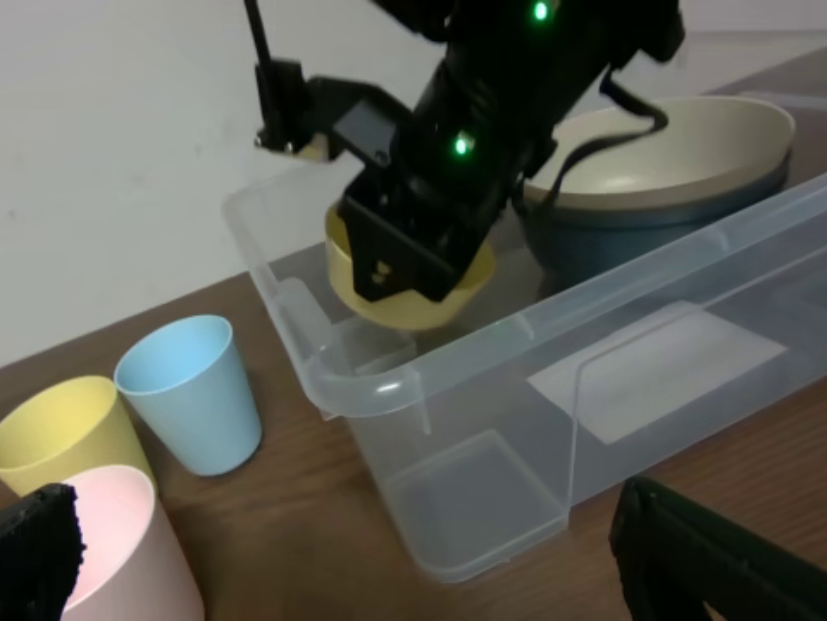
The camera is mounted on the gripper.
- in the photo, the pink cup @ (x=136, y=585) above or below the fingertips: below
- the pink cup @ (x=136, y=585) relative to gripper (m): left 0.08, down 0.12, forward 0.08
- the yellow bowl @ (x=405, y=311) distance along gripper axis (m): 0.21
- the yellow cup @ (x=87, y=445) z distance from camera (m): 0.30
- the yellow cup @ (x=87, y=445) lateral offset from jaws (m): left 0.13
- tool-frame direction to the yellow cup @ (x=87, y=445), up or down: down
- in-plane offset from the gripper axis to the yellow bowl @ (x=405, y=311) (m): right 0.04, down 0.06
